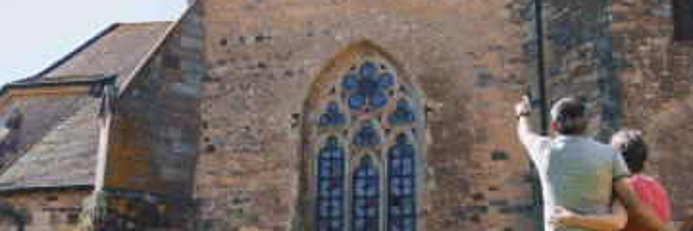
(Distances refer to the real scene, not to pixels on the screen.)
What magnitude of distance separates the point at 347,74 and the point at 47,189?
18.7 ft

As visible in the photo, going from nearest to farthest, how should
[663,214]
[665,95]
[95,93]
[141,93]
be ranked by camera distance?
[663,214] < [665,95] < [141,93] < [95,93]

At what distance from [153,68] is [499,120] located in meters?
4.95

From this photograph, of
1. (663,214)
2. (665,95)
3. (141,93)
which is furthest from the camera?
(141,93)

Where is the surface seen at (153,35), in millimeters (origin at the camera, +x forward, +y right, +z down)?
(22700, -4733, -1955)

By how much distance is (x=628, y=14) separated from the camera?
11.2 metres

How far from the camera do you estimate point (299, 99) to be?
43.6 ft

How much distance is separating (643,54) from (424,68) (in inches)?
127

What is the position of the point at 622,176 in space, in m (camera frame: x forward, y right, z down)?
(4.48, 1.38, 0.30)

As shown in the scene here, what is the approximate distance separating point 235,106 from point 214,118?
1.14 feet

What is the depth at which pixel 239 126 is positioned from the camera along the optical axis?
13308 mm

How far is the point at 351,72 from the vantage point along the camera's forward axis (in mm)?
13564

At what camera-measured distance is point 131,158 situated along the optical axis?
1239cm

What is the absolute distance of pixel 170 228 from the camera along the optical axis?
491 inches

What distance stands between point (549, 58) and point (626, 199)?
26.3 ft

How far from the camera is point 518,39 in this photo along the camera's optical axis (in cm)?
1282

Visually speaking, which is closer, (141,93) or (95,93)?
(141,93)

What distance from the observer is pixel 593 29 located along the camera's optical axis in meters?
11.5

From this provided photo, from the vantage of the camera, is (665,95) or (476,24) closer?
(665,95)

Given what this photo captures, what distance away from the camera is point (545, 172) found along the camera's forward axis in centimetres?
463

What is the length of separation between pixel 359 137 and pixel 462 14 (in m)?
2.34

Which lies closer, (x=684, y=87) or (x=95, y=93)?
(x=684, y=87)

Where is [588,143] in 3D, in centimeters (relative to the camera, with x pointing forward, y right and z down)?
(453, 122, 14)
